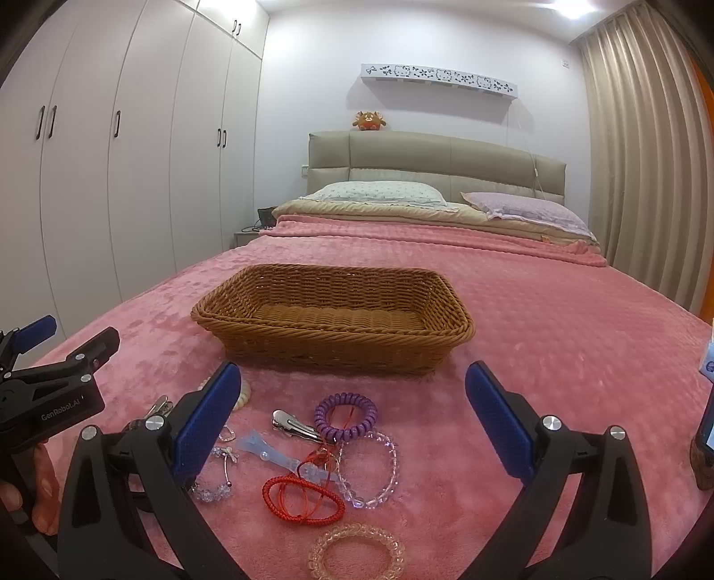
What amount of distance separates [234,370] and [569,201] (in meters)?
2.527

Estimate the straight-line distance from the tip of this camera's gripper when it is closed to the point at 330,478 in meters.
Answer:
0.097

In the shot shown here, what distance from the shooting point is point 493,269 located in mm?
683

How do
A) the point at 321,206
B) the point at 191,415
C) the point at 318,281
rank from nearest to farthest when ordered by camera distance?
the point at 191,415
the point at 318,281
the point at 321,206

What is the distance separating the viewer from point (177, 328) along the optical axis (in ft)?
1.067

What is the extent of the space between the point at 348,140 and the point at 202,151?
37.31 inches

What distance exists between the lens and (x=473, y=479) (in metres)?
0.148

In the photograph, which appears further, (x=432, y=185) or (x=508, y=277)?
(x=432, y=185)

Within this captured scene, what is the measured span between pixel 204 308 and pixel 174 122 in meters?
1.415

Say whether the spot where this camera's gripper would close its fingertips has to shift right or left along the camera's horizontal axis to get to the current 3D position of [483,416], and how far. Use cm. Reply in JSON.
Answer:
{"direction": "right", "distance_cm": 4.5}

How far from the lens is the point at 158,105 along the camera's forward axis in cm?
85.7

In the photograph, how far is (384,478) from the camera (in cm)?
15.6

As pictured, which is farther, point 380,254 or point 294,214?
point 294,214

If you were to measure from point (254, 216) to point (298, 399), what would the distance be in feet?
6.987

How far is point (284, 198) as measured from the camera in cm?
201.9

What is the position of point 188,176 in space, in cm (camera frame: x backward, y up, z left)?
(-125.0, 64.3, 94.3)

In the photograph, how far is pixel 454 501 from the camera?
134mm

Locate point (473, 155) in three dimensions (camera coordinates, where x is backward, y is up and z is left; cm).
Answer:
(-155.8, 89.5, -77.9)

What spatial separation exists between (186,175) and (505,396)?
5.463 feet

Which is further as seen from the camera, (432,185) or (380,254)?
(432,185)

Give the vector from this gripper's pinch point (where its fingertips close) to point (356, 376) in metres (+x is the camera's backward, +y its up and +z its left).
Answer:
(-0.137, -0.049, 0.000)

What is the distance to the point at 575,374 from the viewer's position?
0.807ft

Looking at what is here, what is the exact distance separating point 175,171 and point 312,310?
134.6 cm

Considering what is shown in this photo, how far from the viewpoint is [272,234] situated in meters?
1.044

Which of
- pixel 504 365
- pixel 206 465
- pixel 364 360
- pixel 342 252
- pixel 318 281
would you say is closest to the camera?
pixel 206 465

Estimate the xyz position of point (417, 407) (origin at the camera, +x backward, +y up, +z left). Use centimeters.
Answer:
(-22.6, -10.4, -5.5)

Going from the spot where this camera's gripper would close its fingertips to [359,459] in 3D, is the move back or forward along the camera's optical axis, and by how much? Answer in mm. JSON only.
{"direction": "forward", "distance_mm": 44}
